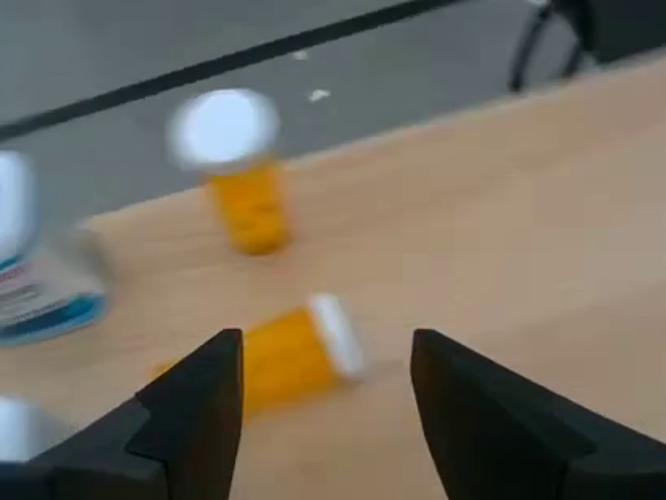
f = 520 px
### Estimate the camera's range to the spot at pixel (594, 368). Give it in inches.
Approximately 6.6 inches

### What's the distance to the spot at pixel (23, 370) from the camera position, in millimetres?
Approximately 173 millimetres

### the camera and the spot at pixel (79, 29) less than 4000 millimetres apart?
Yes

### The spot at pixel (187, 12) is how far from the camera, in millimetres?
Approximately 1712 millimetres

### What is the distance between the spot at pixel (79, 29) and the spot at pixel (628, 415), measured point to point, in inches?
Approximately 78.5 inches

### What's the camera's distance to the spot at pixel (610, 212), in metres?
Approximately 0.193 metres

